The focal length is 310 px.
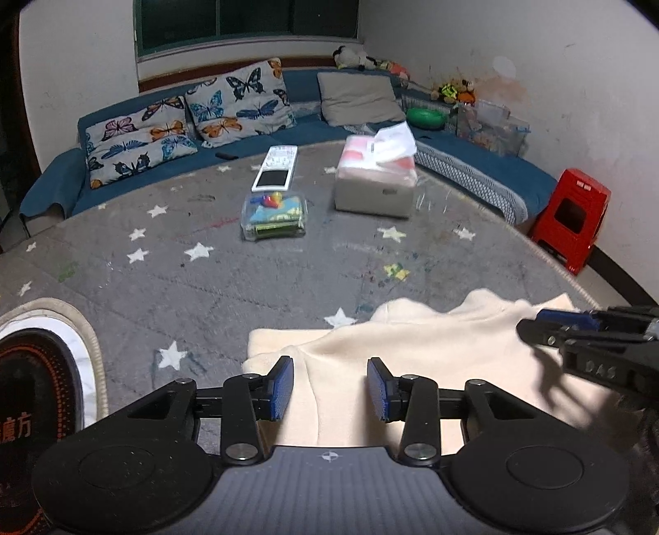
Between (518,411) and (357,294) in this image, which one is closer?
(518,411)

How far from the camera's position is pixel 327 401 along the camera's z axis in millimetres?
155

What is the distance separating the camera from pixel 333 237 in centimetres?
30.0

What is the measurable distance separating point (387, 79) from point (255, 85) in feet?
3.41

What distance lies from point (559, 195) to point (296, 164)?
1.49 m

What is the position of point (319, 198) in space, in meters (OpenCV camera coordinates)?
(-0.014, -0.108, 0.357)

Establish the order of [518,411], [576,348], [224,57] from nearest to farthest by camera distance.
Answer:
[518,411] < [576,348] < [224,57]

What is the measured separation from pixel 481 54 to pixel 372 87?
85.0cm

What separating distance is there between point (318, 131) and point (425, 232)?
63.53 inches

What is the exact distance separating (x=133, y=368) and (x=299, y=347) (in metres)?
0.13

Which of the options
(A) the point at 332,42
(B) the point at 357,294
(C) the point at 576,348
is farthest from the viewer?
(A) the point at 332,42

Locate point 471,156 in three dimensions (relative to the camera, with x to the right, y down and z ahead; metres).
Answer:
(0.761, -0.724, 1.433)

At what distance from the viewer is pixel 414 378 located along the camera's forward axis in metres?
0.10

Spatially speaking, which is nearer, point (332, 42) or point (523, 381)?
point (523, 381)

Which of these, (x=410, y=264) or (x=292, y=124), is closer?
(x=410, y=264)

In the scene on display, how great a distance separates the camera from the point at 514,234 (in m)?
0.33

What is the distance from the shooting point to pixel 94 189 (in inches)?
43.77

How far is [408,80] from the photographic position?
6.661 ft

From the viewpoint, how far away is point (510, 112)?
1.51m

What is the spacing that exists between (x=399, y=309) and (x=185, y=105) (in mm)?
1831

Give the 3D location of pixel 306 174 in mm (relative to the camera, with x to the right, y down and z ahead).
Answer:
(-35, -159, 405)

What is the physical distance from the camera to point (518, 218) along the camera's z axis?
117.1 cm

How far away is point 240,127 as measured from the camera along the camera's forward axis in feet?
4.99
